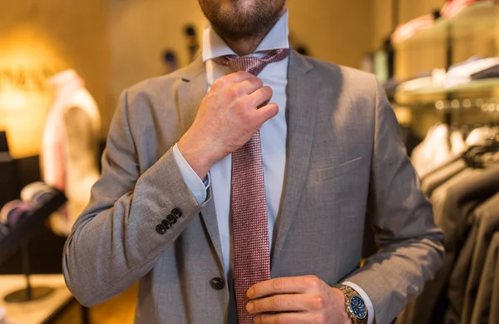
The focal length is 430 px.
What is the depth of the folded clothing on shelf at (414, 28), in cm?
222.5
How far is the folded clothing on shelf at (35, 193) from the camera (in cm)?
151.3
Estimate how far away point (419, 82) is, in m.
2.215
